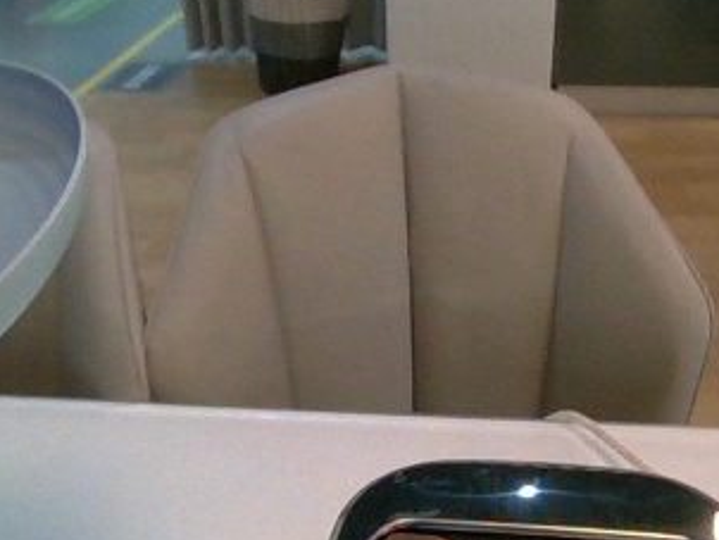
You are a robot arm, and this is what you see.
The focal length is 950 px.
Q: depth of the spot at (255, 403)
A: 0.850 metres
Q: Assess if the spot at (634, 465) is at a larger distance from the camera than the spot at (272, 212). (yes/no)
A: No
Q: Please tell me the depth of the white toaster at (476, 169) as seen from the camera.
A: No white toaster visible
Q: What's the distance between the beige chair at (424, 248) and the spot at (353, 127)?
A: 0.128 metres
